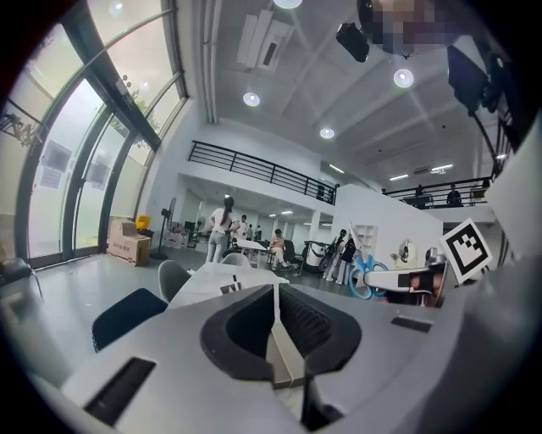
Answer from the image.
depth reading for the point at column 307, row 121 ... 4.5 m
larger camera distance the point at column 318, row 212 or the point at column 269, row 275 ... The point at column 318, row 212
the point at column 388, row 197 distance to camera ... 3.0 m
the point at column 177, row 188 z distance from camera ... 3.6 m
